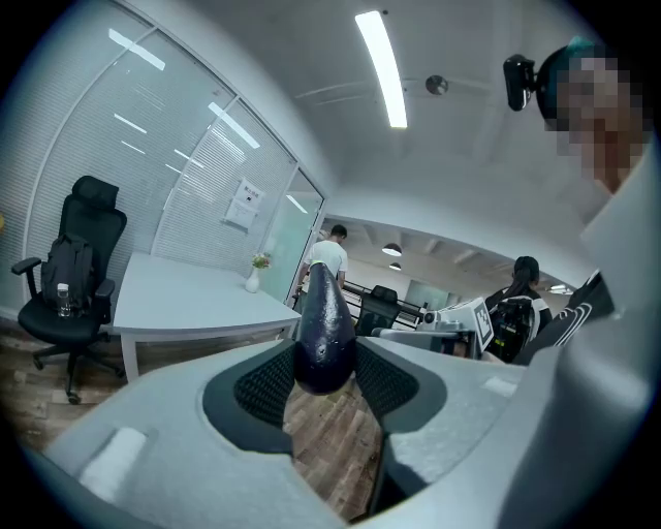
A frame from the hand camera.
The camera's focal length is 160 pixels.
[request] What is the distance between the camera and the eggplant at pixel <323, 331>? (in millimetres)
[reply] That's 102 millimetres.
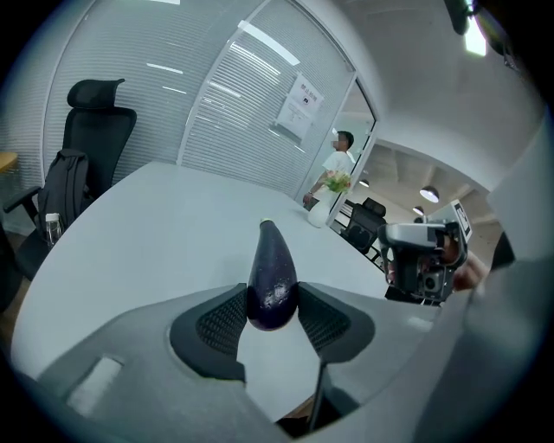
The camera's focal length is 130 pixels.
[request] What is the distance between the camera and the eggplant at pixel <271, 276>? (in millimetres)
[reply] That's 100 millimetres.
